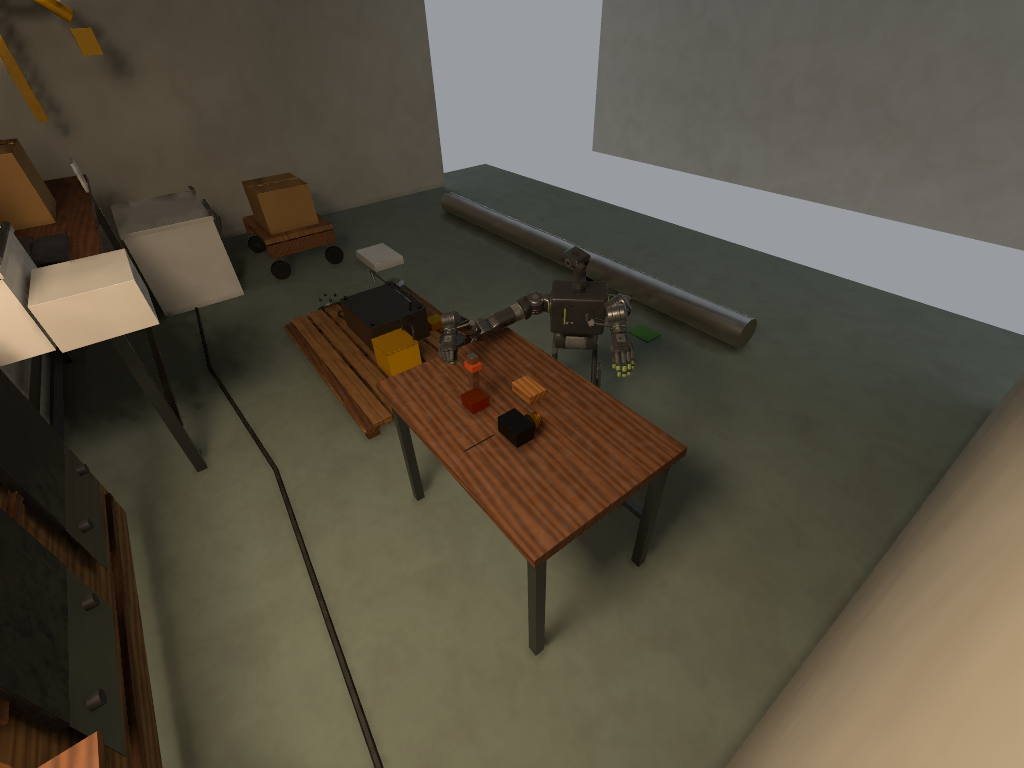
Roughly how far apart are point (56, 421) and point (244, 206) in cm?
387.8

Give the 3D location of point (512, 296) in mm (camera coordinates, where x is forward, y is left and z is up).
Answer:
(4710, -5, 874)

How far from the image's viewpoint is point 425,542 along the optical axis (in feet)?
8.375

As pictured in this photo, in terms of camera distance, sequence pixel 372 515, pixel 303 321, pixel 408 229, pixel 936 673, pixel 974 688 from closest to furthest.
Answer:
1. pixel 974 688
2. pixel 936 673
3. pixel 372 515
4. pixel 303 321
5. pixel 408 229

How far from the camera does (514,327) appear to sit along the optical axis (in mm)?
4250

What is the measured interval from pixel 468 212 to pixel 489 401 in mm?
4687

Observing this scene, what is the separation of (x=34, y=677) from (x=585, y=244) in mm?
5521

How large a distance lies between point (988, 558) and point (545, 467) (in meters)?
1.504

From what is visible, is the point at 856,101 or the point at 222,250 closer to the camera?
the point at 222,250

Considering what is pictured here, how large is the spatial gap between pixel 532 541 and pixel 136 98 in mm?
6489

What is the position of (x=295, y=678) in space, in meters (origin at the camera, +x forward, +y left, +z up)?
(2.046, 0.939, -1.278)

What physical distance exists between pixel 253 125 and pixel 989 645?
7.341m

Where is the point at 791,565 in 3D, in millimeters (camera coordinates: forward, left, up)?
(2386, -1413, -918)

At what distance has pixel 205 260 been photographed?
455.4 centimetres

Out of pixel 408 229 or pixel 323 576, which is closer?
pixel 323 576

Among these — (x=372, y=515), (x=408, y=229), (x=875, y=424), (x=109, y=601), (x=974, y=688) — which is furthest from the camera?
(x=408, y=229)

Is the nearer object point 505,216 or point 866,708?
point 866,708

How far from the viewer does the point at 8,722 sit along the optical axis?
1.079 meters

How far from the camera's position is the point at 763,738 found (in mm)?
1081

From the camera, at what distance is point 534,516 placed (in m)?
1.654

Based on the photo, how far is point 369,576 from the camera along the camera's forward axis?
240.8 cm

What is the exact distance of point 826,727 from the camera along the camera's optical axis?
0.465 m

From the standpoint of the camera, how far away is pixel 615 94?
8.432 m
